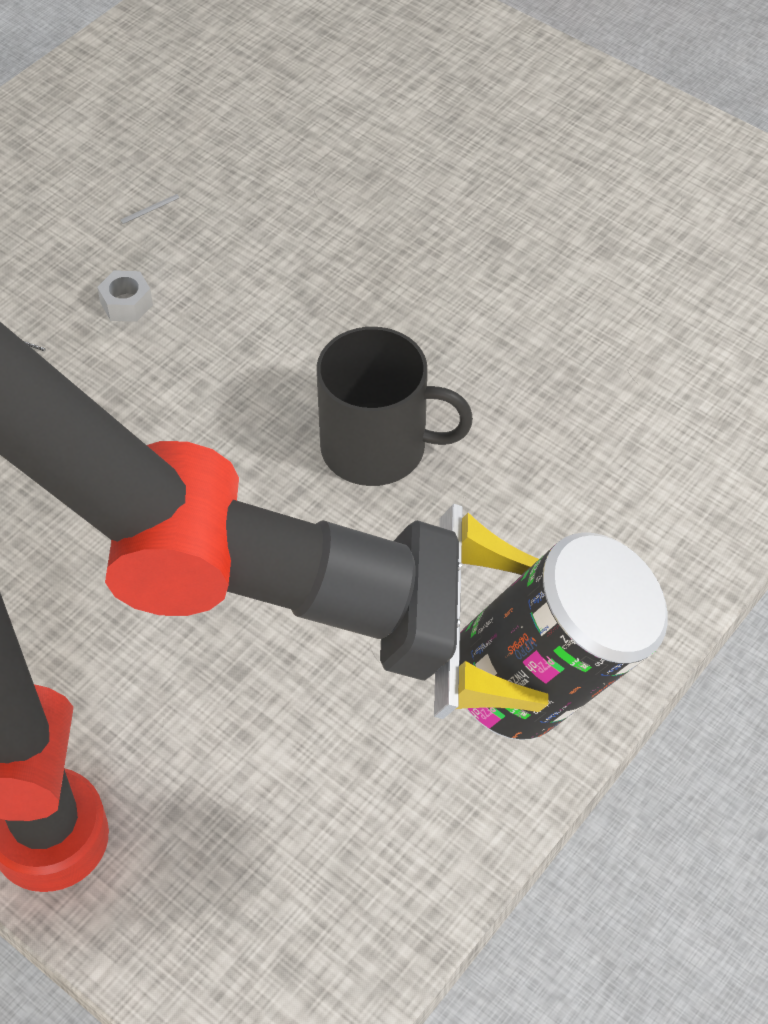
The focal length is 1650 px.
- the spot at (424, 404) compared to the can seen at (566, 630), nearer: can seen at (566, 630)
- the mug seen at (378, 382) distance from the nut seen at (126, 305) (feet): 0.7
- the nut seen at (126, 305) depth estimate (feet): 4.5
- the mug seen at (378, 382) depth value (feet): 4.3
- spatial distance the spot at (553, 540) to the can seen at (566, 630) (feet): 1.4
